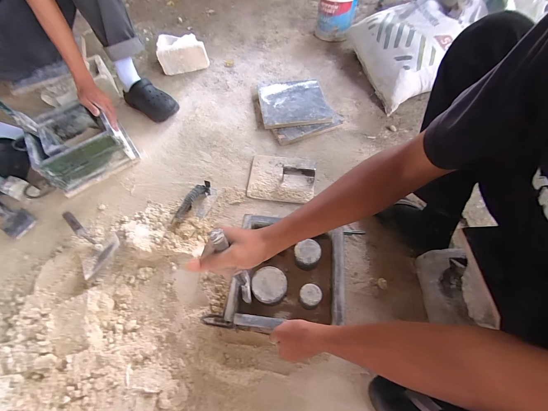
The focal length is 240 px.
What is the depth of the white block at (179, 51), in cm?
108.5
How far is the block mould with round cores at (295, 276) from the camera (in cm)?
54.6
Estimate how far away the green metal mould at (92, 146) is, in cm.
78.9
